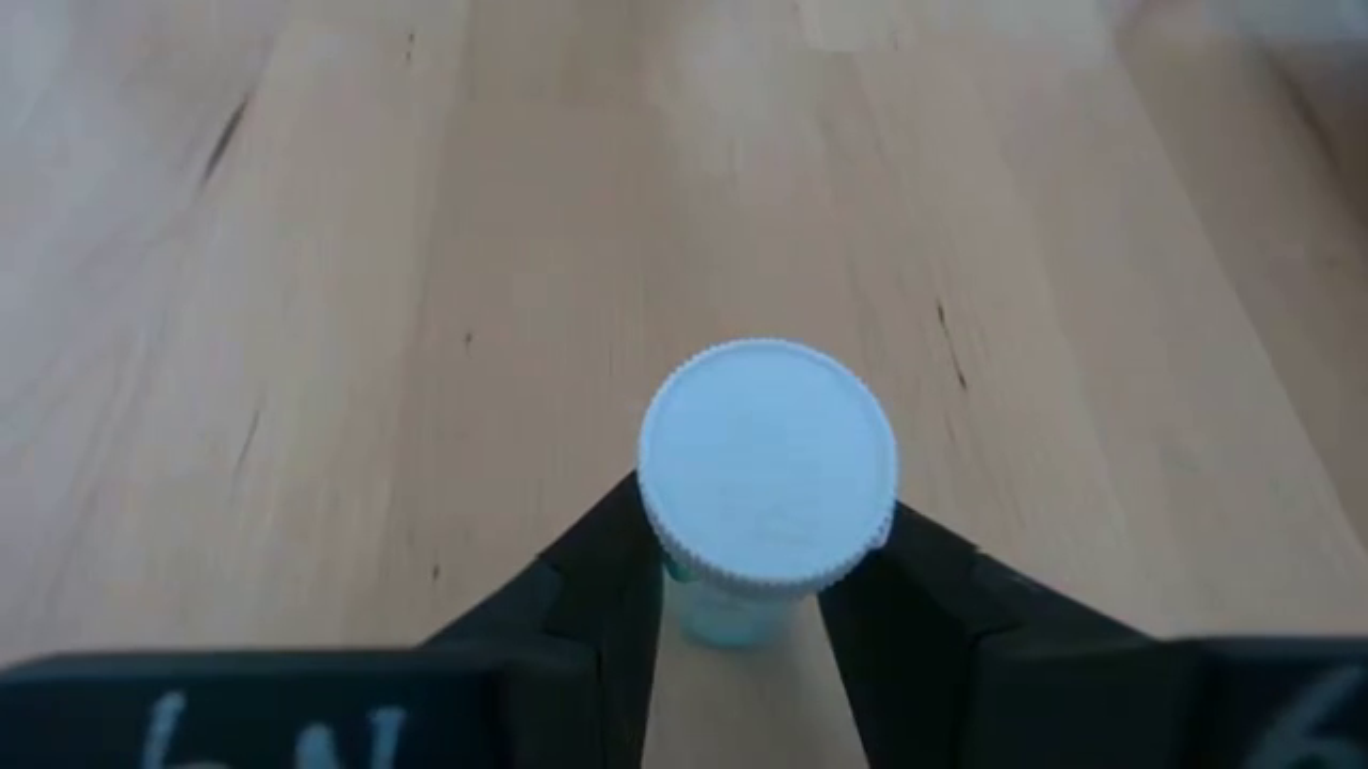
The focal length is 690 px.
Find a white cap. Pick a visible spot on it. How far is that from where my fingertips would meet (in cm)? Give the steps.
Where the fingertips would meet: pixel (751, 491), depth ≈ 10.9 cm
White cap: pixel (766, 449), depth ≈ 7.0 cm
Ahead = object depth - fingertip depth = 7.0 - 10.9 = -3.9 cm
Right of the fingertips ≈ -0.2 cm
Down from the fingertips ≈ -1.1 cm
Straight-line distance = √(ahead² + right² + down²) = √((-3.9)² + (-0.2)² + (-1.1)²) = 4.1 cm
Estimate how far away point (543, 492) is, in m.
0.127
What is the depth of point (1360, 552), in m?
0.132
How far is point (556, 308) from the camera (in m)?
0.146
